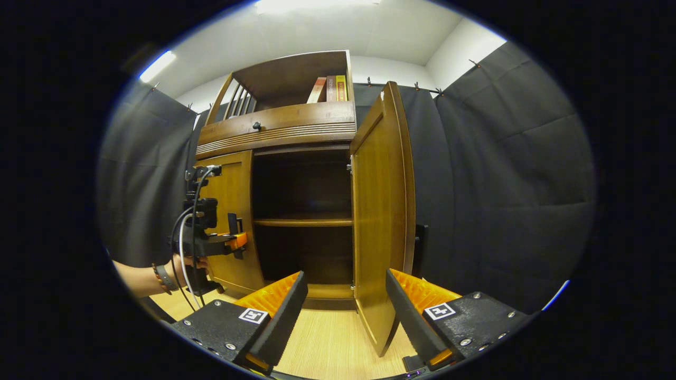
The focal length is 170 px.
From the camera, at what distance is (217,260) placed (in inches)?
17.80

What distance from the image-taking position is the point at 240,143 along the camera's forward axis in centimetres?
44.7

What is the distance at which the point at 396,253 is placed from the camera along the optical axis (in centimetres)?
16.2

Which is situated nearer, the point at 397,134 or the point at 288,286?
the point at 288,286

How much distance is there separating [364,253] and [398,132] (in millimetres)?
270

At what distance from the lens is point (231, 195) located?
45.2 centimetres

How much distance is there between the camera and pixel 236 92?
0.62 m

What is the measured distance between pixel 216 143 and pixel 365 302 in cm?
69.8

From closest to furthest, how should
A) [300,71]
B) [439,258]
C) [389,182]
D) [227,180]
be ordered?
[389,182] < [227,180] < [300,71] < [439,258]

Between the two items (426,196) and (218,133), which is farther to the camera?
(426,196)

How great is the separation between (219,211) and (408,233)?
1.823ft

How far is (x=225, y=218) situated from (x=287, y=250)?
1.464 feet

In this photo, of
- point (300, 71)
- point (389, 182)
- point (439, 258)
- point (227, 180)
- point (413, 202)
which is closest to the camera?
point (413, 202)

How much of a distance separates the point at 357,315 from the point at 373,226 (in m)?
0.45

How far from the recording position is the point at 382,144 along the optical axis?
0.20 meters

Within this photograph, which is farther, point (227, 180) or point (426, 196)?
point (426, 196)

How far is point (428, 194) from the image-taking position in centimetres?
93.1

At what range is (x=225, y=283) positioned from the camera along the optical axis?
45.0 centimetres

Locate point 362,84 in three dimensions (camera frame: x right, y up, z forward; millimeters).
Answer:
(170, 946, 1017)

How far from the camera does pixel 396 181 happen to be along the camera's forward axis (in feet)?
0.53

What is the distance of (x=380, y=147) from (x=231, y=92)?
1.71 m

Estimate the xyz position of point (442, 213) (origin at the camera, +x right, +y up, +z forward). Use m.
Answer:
(0.644, -0.136, 0.915)

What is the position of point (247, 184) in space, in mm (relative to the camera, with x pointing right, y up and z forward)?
(-274, 33, 451)
